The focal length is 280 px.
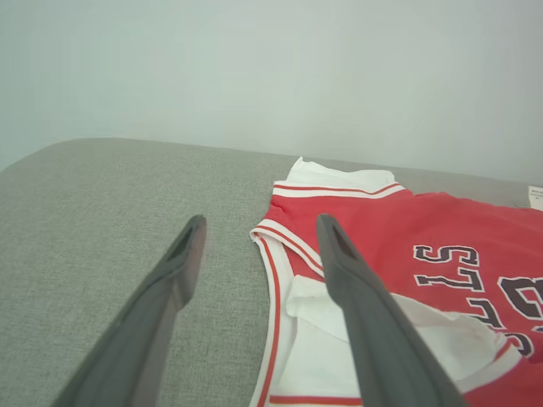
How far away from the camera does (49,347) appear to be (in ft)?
0.516

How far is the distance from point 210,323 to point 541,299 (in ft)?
0.908

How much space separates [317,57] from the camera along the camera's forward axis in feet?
1.766

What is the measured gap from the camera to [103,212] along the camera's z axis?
26.4cm

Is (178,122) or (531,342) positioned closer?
(531,342)

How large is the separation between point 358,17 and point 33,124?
0.709 meters

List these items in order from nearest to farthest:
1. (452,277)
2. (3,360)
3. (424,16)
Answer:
(3,360) < (452,277) < (424,16)

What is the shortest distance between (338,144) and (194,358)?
1.806ft

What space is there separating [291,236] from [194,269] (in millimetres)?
165

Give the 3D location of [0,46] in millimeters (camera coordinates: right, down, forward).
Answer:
(-534, -313, 498)

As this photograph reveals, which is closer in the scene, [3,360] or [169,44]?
[3,360]

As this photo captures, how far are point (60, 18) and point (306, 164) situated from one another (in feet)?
1.756

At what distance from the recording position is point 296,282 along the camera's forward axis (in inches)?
8.29

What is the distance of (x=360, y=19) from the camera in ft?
1.669

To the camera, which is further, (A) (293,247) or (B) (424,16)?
(B) (424,16)

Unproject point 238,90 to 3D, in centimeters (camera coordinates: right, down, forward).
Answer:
(-6.7, -23.0, 56.3)

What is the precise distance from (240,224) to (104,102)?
19.46 inches

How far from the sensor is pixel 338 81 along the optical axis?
561 millimetres

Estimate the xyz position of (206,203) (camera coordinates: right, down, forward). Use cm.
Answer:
(-7.0, 0.0, 29.2)

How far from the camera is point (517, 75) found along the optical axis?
1.835 ft

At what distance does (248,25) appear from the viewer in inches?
20.01

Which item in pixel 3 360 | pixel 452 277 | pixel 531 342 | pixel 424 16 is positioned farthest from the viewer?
pixel 424 16

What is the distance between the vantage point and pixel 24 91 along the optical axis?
54.2cm
